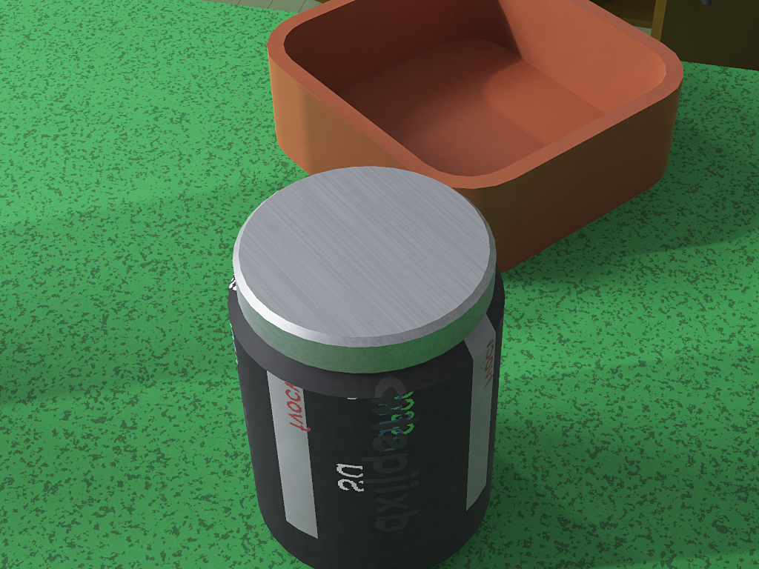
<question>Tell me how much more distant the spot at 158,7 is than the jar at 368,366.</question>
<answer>The spot at 158,7 is farther by 0.349 meters.</answer>
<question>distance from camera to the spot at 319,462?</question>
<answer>Its depth is about 0.377 meters.</answer>
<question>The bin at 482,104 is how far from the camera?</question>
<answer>It's 0.618 meters away.</answer>
